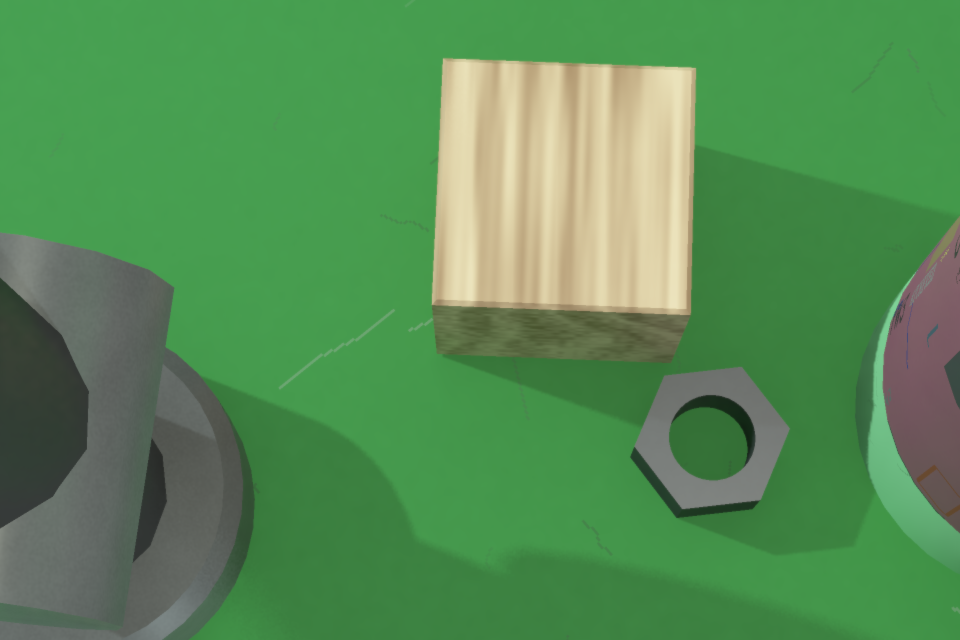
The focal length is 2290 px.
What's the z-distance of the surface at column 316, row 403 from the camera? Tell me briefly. It's about 55.9 centimeters away.
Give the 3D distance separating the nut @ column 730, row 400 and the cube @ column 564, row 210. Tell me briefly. It's about 6.8 centimeters.
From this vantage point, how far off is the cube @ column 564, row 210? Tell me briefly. About 51.0 centimeters from the camera.
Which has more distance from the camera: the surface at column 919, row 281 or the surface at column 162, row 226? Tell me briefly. the surface at column 162, row 226
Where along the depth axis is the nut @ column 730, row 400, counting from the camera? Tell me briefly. Roughly 54.3 centimeters from the viewpoint.
